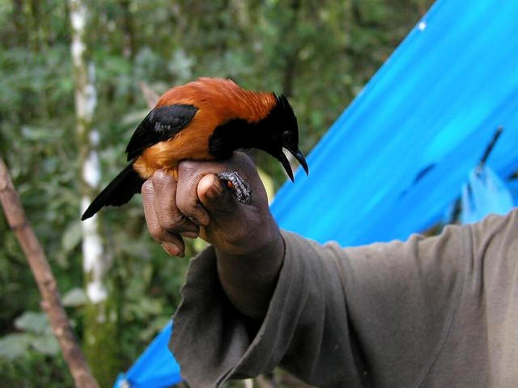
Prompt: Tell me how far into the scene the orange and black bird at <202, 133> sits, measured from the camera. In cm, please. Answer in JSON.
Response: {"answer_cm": 65.0}

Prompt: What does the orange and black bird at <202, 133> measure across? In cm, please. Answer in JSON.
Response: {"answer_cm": 7.9}

